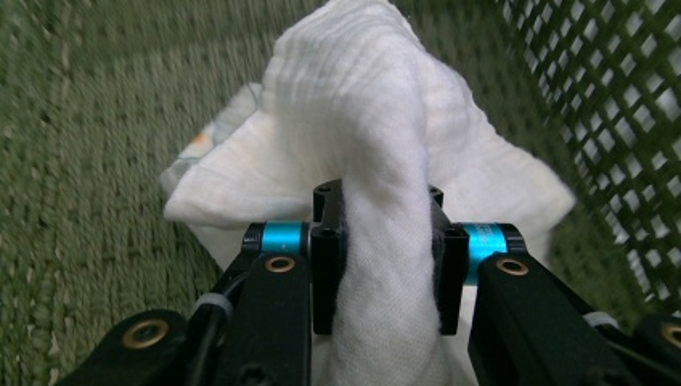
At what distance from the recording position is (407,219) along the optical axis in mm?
82

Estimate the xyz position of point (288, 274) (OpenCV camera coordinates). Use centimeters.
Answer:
(-1.0, 1.6, 6.8)

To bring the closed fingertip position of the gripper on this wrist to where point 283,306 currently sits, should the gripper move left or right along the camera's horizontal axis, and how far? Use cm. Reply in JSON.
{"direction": "left", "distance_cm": 1.9}

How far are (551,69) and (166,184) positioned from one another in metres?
0.210

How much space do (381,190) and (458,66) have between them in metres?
0.142

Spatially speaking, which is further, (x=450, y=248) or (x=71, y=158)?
(x=71, y=158)

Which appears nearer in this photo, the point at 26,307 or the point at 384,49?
the point at 384,49

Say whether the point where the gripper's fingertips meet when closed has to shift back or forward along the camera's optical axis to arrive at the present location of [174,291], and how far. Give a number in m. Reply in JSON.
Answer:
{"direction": "forward", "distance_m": 0.037}

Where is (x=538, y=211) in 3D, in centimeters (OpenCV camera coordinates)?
(7.9, 0.7, 13.9)

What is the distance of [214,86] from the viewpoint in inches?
7.22

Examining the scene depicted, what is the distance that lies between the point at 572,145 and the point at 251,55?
17.8cm

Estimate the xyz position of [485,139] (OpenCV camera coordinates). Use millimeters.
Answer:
(61, -23, 147)

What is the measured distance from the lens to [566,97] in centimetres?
18.6

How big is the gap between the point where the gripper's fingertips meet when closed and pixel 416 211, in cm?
3.2

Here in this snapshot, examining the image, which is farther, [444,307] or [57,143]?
[57,143]

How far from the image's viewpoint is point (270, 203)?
0.122 meters

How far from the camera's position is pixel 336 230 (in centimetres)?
8.1

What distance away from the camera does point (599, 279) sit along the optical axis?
160mm

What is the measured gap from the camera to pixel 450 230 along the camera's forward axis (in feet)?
0.270

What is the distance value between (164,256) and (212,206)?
0.055 metres

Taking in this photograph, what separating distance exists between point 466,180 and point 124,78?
180 millimetres

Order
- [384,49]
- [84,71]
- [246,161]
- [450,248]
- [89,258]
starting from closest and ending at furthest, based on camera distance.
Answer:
1. [450,248]
2. [384,49]
3. [246,161]
4. [89,258]
5. [84,71]

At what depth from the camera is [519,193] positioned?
13.7 cm

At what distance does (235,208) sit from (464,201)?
0.278ft

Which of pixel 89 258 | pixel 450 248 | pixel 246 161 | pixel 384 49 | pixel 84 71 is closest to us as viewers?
pixel 450 248

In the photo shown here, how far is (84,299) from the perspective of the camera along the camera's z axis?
0.147m

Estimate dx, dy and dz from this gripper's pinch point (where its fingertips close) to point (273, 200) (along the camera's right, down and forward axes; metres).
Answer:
(-0.033, -0.005, 0.010)
